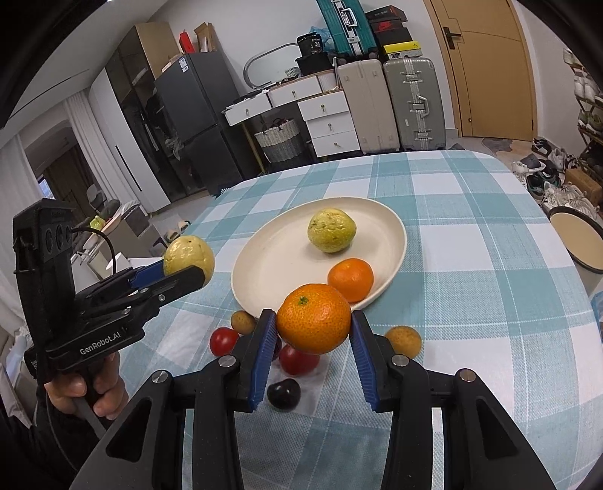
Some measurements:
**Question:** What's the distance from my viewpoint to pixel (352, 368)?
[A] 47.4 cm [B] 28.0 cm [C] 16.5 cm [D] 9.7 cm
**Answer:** [C]

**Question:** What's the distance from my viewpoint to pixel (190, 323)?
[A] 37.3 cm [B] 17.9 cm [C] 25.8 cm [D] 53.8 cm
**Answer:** [C]

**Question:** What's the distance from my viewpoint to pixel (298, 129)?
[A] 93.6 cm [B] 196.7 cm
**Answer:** [B]

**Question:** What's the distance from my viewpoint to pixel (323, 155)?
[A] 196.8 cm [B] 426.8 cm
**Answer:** [A]

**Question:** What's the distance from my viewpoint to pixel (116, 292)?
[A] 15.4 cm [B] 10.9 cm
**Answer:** [A]

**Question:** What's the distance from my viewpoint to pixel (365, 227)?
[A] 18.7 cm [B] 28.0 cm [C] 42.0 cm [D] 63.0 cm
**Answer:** [B]

